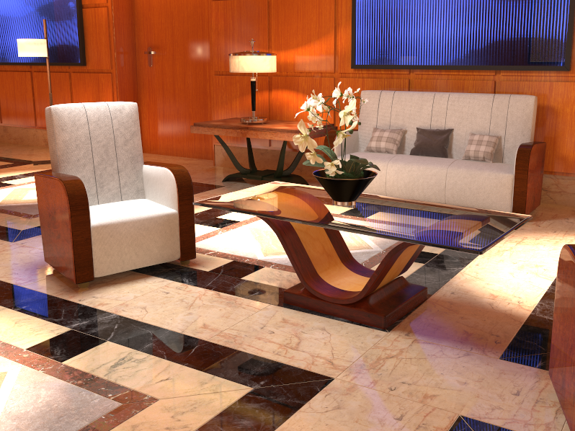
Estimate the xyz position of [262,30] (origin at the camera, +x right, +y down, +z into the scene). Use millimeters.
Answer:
(-261, -1940, 6652)

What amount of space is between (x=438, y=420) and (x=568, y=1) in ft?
13.2

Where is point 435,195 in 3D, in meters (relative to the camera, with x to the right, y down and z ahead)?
(1.21, -0.16, 5.17)

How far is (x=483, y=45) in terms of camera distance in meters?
5.38

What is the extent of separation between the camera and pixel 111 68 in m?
8.02

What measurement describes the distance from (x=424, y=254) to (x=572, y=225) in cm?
142

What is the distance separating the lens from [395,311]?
3032 millimetres

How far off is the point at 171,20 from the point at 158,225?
4809 mm

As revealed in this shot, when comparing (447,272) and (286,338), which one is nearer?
(286,338)

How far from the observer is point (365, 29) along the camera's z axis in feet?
19.5

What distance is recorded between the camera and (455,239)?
2.64 m

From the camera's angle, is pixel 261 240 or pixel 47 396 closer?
pixel 47 396

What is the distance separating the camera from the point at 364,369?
8.51ft

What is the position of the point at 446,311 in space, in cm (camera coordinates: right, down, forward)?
(79, 48, 316)

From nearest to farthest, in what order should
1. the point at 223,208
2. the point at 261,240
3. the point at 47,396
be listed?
the point at 47,396 → the point at 223,208 → the point at 261,240

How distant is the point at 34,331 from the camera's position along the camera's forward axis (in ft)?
9.83

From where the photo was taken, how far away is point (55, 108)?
372cm

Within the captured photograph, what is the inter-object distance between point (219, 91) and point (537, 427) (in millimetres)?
5630

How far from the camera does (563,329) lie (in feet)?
7.21

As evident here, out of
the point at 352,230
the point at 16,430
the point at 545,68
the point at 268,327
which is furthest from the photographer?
the point at 545,68

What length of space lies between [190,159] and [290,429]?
6.04 meters

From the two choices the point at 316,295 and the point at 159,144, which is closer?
the point at 316,295

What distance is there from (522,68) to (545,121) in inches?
19.3
